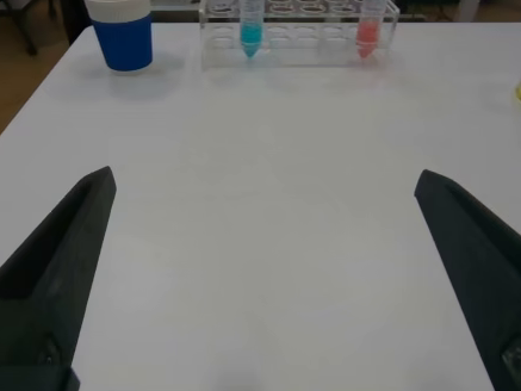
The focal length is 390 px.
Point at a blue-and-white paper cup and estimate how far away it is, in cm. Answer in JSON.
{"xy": [118, 6], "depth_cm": 42.0}
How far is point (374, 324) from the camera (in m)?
0.242
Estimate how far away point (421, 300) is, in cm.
25.4
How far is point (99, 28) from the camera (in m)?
0.444
